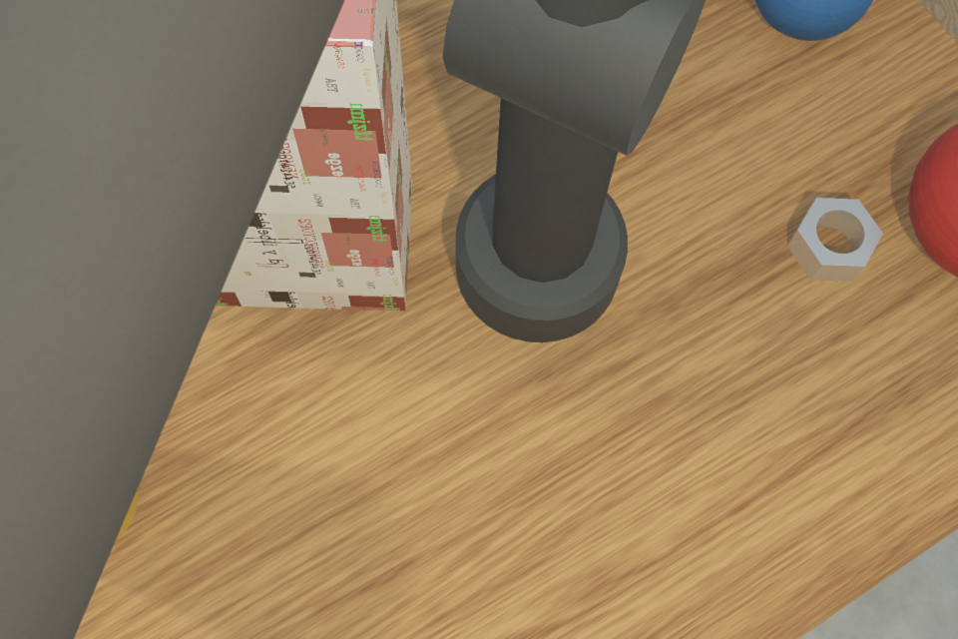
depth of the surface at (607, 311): 0.486 meters
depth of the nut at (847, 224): 0.493 meters
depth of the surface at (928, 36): 0.539 meters
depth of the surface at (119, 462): 0.102 meters
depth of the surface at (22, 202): 0.085 meters
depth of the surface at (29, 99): 0.084 meters
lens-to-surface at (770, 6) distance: 0.508 meters
